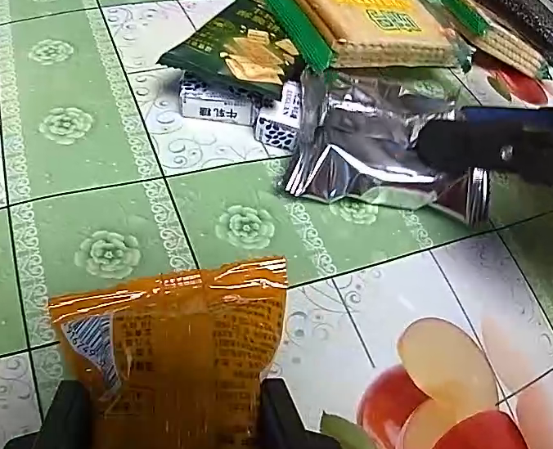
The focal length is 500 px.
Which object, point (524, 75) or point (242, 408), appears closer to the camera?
point (242, 408)

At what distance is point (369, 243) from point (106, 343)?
117mm

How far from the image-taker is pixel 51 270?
156 mm

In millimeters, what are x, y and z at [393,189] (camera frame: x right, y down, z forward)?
(48, -15, 203)

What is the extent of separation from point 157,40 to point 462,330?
19.9cm

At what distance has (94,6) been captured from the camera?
25.8cm

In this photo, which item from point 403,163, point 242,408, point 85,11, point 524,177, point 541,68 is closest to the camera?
point 242,408

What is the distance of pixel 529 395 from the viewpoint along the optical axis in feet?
0.569

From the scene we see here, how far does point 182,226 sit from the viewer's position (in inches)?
7.07

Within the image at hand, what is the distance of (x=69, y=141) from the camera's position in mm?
192

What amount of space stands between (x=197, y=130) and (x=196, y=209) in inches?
1.72

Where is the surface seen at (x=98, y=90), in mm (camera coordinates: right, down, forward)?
(-79, -62, 214)

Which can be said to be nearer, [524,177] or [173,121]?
[524,177]

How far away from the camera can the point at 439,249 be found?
0.671 ft

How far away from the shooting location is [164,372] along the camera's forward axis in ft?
0.345

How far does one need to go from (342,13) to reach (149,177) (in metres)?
0.120

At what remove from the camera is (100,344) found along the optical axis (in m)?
0.110

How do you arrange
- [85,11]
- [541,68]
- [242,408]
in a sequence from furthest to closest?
[541,68] > [85,11] > [242,408]

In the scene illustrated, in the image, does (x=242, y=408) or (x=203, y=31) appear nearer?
(x=242, y=408)

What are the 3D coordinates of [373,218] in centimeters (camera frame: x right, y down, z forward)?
(4.0, -0.3, 20.5)

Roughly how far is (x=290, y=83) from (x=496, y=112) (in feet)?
0.324

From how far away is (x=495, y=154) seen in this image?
17.0 centimetres

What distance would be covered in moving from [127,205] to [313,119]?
0.084 metres
